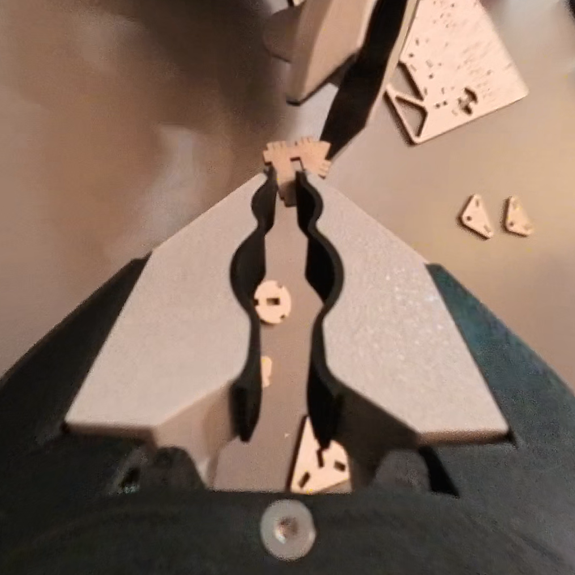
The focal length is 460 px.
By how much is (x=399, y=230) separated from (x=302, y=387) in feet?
0.345

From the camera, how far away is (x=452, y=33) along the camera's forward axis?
32.2 centimetres

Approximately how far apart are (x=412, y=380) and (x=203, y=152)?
0.479ft

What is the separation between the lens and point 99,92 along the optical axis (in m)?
0.166

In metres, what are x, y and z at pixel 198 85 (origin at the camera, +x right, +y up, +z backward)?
(-0.040, 0.092, -0.192)

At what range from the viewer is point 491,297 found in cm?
28.1

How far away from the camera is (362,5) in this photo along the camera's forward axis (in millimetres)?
121

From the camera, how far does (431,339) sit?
0.080 metres

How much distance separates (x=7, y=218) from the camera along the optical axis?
144mm

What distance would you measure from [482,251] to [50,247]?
242 mm

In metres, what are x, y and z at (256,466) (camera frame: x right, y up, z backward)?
(-0.011, -0.061, -0.177)

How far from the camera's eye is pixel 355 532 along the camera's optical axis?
5.5 centimetres

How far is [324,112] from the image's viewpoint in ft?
0.767

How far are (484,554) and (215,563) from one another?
1.11 inches

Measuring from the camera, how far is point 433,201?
0.270 metres

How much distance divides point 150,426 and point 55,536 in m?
0.016

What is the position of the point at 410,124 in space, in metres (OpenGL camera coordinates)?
(0.078, 0.105, -0.274)
